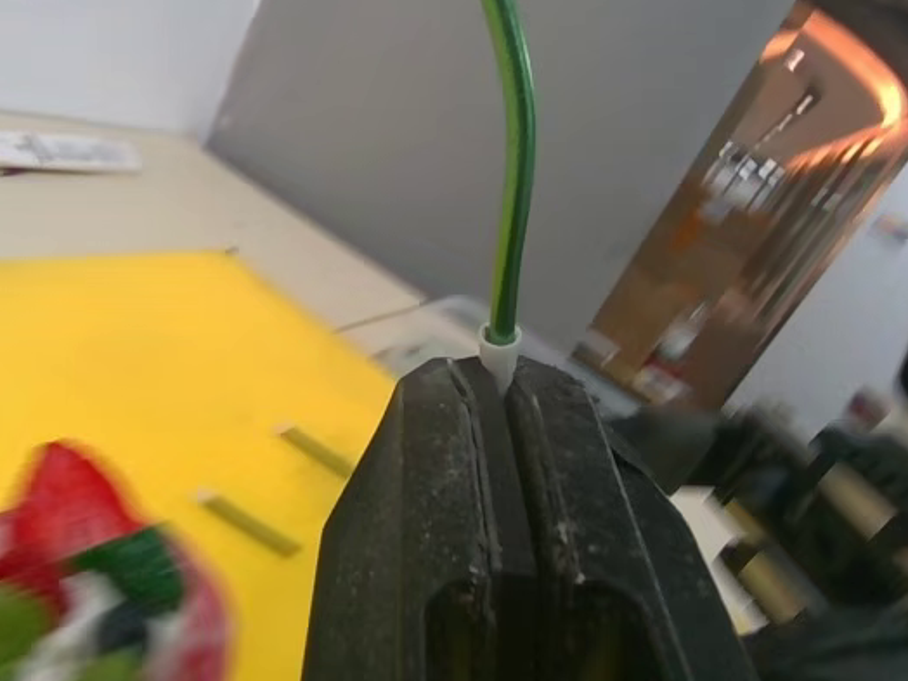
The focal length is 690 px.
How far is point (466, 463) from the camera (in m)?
0.066
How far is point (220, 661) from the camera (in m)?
0.175
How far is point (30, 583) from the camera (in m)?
0.143
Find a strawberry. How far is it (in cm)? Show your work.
Pixel: (70, 512)
Edge pixels: (27, 489), (132, 532)
Span in pixels = √((132 − 27)² + (532 − 489)²) = 113 px
Actual span ≈ 2.7 cm
Depth = focal length × actual span / span in pixels = 690 × 2.7 / 113 = 16.5 cm
